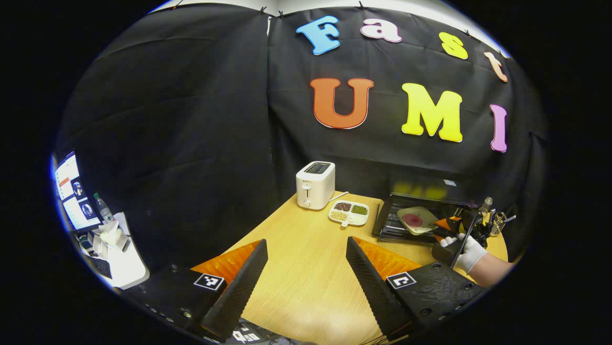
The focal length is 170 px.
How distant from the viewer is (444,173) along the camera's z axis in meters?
0.603

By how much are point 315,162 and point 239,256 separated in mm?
697

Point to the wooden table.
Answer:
(310,273)

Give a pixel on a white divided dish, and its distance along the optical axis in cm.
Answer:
[349, 213], 60.3 cm

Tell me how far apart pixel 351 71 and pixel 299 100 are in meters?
0.312

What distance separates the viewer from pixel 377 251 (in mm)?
110

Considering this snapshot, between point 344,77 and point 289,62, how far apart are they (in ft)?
0.994

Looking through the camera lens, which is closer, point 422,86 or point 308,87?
point 422,86

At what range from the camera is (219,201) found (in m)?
0.715

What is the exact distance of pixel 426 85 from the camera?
0.517 meters

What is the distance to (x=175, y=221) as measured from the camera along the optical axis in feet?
1.792

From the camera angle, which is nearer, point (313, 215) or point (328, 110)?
point (313, 215)

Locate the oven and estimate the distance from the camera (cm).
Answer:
[419, 199], 37.4 cm

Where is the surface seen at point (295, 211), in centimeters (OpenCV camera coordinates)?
(-4.2, 17.5, 64.5)

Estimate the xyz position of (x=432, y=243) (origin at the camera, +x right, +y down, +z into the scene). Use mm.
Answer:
(423, 269, 389)

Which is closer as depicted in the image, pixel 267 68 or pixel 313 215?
pixel 313 215

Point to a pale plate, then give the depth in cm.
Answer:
(416, 219), 46.3 cm

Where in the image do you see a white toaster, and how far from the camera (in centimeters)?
(314, 184), 60.6 centimeters

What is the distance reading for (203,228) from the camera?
0.666 metres

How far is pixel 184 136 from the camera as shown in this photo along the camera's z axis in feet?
1.714

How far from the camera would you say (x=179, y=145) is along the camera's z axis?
512mm

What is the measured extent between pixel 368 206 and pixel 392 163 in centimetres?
26.0
